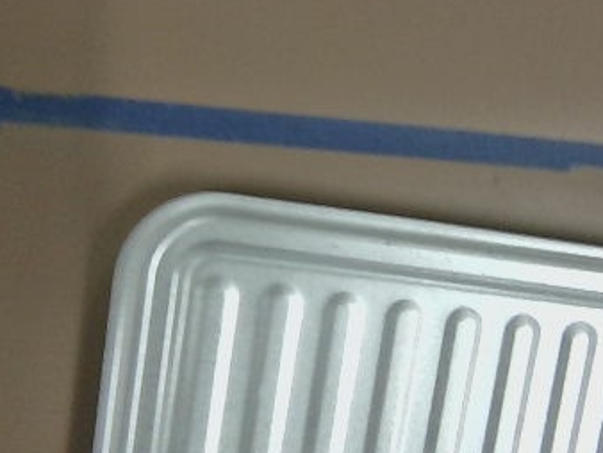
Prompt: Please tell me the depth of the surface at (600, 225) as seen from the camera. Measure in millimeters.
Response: 267 mm

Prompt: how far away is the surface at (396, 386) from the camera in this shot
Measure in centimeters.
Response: 26.0 cm

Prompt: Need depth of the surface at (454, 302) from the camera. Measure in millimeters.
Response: 259 mm

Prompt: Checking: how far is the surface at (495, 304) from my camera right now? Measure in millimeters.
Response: 260 mm

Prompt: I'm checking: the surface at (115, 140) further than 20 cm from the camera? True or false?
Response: true

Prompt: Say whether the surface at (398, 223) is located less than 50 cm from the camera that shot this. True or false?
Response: true

